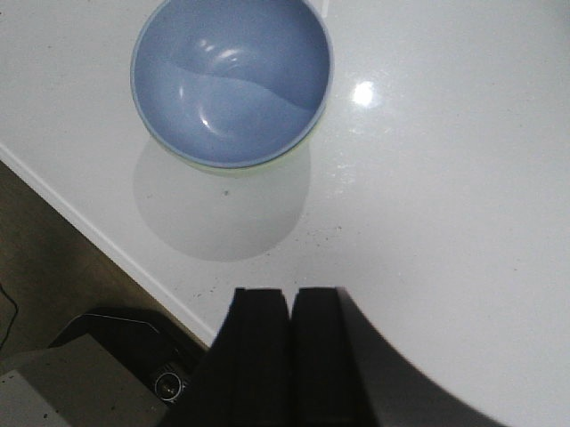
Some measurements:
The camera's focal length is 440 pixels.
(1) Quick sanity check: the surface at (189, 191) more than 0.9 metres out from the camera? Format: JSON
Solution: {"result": false}
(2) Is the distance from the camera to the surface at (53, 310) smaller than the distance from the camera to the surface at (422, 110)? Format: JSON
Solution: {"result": false}
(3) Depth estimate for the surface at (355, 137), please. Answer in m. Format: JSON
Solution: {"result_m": 0.354}
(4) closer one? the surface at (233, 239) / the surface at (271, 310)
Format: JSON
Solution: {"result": "surface at (271, 310)"}
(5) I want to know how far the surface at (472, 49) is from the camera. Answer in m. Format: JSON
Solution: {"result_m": 0.378}
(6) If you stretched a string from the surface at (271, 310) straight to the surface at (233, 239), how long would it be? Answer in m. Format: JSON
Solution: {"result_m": 0.232}
